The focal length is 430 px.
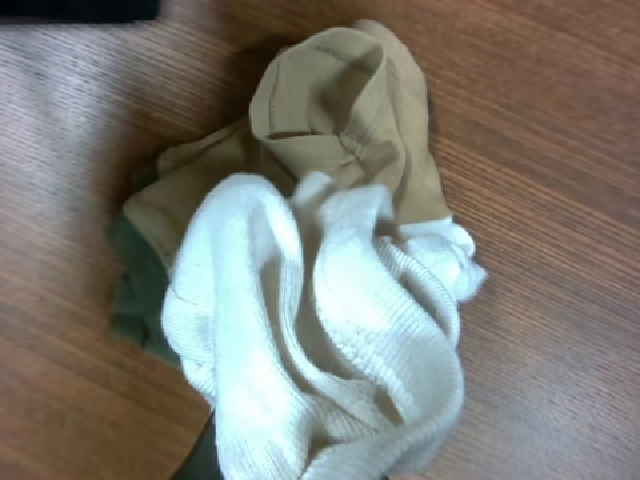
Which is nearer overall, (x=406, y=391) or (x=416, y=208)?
(x=406, y=391)

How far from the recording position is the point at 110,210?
192mm

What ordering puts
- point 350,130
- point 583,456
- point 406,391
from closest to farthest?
point 406,391 < point 350,130 < point 583,456

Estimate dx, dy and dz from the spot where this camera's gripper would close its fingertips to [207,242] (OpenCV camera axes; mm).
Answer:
(-19, -34, 8)

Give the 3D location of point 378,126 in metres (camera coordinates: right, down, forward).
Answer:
(0.023, -0.047, 0.180)

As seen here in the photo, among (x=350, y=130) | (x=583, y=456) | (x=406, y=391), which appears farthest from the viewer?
(x=583, y=456)

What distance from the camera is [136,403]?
0.190 meters

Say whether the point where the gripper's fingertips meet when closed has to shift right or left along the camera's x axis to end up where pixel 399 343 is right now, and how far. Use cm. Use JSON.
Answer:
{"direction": "right", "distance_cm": 2.5}

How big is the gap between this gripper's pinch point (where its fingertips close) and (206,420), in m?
0.117

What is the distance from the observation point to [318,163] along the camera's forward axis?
0.180 m

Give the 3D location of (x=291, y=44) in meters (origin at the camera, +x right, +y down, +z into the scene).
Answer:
(-0.014, -0.090, 0.199)

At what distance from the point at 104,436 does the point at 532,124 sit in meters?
0.241

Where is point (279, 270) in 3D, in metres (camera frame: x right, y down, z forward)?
(-0.010, 0.007, 0.102)

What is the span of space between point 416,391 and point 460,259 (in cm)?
11.0

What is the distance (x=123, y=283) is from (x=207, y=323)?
10.5 centimetres

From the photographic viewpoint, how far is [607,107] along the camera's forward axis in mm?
205

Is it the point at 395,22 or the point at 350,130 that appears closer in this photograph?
the point at 350,130

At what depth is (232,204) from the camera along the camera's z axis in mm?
104

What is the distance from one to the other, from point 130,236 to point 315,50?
0.367 feet

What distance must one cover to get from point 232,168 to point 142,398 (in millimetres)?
112

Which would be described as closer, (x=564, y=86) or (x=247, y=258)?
(x=247, y=258)

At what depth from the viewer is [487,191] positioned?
201mm

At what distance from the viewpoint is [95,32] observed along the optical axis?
19.4cm

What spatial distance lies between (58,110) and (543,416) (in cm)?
26.2

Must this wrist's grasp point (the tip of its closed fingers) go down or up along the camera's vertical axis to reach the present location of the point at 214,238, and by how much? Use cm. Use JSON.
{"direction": "up", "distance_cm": 3.5}

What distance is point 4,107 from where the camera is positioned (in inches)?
7.53

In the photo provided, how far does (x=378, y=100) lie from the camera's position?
0.177 metres
